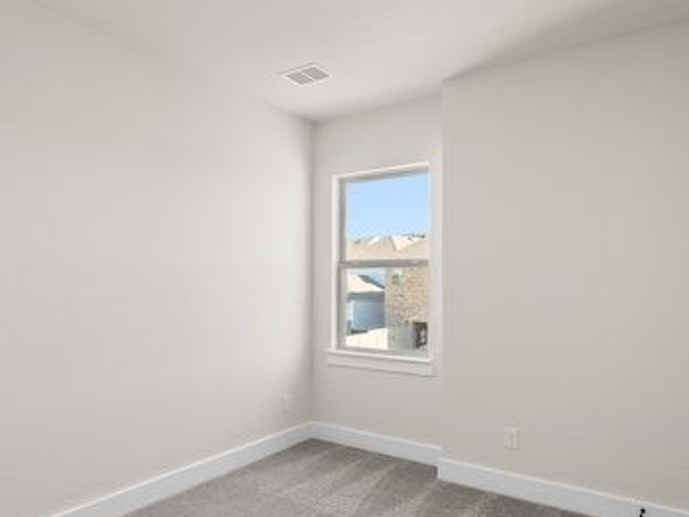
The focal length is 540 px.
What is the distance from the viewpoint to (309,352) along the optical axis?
459 centimetres

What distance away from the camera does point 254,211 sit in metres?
4.04

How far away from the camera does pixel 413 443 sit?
404 cm

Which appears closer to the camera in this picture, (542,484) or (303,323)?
(542,484)

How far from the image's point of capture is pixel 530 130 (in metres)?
3.42

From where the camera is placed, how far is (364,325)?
15.0ft

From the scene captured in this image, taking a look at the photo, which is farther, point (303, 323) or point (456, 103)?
point (303, 323)

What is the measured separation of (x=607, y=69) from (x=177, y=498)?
3580mm

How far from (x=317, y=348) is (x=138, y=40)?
2.69 metres

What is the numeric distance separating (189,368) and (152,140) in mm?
1463

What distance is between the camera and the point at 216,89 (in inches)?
148

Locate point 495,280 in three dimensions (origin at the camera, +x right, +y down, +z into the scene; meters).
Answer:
(0.96, 0.15, 3.50)

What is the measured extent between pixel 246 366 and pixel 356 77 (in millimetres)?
2181

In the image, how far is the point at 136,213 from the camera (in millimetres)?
3151

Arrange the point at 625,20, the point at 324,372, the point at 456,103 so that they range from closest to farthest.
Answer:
the point at 625,20 → the point at 456,103 → the point at 324,372

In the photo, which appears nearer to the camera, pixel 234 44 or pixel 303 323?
pixel 234 44

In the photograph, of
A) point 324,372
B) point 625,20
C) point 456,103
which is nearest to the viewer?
point 625,20

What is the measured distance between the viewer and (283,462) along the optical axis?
3872 mm

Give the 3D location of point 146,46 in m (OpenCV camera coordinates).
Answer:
(-1.17, -1.24, 3.17)

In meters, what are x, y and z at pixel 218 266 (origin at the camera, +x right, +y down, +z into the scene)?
(-0.89, 0.06, 3.73)

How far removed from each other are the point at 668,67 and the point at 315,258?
9.09ft

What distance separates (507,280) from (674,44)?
1524mm

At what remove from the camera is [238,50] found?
3.23 metres
